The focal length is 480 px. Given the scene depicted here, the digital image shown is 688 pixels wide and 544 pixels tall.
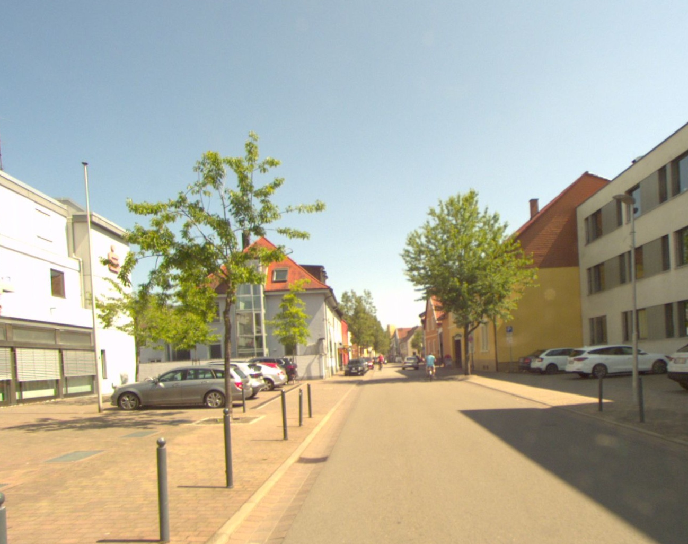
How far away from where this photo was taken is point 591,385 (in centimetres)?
1813

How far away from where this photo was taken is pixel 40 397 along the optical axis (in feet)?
70.6

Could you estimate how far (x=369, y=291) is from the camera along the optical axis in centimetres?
4549

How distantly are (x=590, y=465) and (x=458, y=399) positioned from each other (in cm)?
994

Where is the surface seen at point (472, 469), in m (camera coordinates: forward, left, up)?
(6.46, -1.89, -2.83)

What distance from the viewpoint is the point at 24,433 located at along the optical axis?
12.3 meters

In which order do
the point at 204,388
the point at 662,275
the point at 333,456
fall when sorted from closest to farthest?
the point at 333,456 → the point at 204,388 → the point at 662,275

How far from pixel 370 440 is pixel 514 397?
326 inches

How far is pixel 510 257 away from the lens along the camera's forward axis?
96.1ft

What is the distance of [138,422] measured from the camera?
45.3 feet

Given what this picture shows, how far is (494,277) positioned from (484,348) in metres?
10.4

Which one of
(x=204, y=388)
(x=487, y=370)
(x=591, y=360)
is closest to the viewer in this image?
(x=204, y=388)

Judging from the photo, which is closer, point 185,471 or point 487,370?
point 185,471

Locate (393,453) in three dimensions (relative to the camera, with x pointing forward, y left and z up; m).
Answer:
(7.85, -0.87, -3.10)

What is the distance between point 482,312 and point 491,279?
2.38m

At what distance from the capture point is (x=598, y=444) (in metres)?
7.58

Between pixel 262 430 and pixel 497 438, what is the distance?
568 cm

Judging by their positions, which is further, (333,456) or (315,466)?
(333,456)

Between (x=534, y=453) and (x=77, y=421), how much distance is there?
13.1 m

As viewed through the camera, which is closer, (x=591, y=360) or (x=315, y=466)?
(x=315, y=466)

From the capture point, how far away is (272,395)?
72.5 feet

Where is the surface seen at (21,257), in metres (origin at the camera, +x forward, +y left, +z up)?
(22.50, 13.59, 0.40)

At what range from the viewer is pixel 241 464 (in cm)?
781
